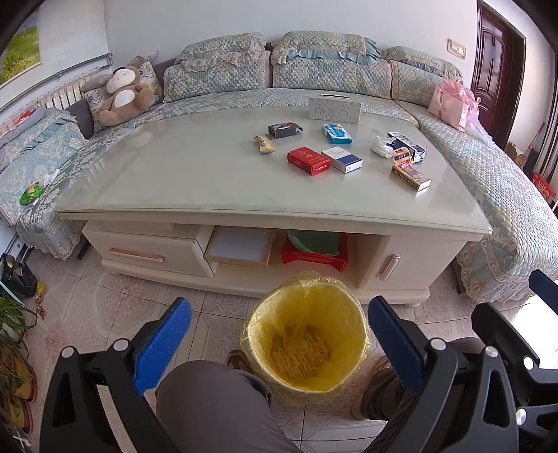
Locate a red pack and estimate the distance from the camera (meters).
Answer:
(308, 161), 0.472 meters

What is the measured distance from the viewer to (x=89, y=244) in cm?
96.7

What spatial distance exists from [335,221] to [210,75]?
67.10 inches

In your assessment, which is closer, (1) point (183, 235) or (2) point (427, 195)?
(2) point (427, 195)

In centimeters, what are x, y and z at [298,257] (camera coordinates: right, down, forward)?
(6.1, 10.1, 70.4)

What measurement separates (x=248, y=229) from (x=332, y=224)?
360mm

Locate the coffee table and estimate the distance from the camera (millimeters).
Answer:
(195, 181), 479 millimeters

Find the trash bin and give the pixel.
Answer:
(306, 339)

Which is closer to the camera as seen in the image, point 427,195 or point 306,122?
point 427,195

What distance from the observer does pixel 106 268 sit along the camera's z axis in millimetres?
778

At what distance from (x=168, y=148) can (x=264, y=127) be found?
330mm

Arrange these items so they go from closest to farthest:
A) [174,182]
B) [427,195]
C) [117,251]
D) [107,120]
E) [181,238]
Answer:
1. [427,195]
2. [174,182]
3. [181,238]
4. [117,251]
5. [107,120]

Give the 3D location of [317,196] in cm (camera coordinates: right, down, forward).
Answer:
(7.5, -5.8, 42.2)

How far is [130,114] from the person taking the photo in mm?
1293

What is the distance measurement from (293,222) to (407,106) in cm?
149.7

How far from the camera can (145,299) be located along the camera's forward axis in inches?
29.76

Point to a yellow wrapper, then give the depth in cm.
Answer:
(263, 144), 54.7 cm

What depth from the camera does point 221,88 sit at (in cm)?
145.9

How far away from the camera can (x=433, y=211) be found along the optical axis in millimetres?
387

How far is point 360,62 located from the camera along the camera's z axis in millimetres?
1244

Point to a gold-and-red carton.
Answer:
(410, 171)

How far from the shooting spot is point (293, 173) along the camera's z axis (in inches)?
18.79

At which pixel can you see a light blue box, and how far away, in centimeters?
(336, 133), 59.2 centimeters
